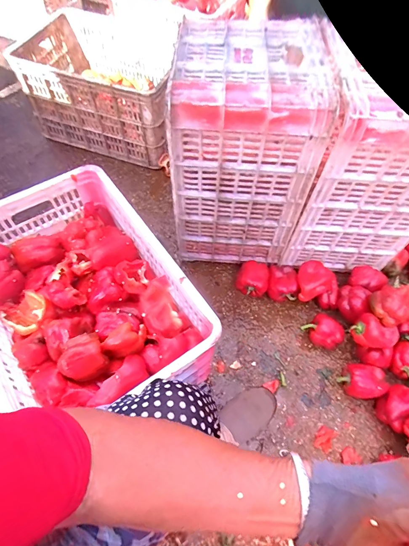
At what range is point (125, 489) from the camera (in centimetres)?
23.8

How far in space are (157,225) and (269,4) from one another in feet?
3.595

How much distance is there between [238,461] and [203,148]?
52.8 cm

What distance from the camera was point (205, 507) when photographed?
0.245 metres

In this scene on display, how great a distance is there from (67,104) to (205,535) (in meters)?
1.293

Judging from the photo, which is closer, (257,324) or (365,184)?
(365,184)

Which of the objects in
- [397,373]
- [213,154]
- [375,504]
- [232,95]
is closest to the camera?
[375,504]

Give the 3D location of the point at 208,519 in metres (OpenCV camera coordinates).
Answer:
(0.003, 0.190, 0.247)

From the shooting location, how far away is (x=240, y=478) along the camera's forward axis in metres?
0.251

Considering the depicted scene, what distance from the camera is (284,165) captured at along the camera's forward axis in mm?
635

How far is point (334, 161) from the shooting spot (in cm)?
60.0

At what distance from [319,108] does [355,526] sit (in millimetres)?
556

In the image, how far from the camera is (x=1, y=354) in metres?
0.582

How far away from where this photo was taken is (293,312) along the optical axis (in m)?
0.897

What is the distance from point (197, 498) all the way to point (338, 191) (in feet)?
2.018

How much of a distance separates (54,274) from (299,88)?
1.972 ft

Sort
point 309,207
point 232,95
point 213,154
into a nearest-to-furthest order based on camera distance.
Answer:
point 232,95 → point 213,154 → point 309,207

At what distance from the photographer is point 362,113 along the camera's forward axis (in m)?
0.530

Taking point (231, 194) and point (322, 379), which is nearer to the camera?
point (231, 194)

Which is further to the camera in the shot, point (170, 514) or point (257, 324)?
point (257, 324)

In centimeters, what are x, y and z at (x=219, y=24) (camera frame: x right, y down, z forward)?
(3.2, -52.1, 67.2)

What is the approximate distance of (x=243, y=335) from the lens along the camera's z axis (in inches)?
33.72

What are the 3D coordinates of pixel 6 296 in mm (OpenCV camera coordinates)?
(-423, 51, 685)
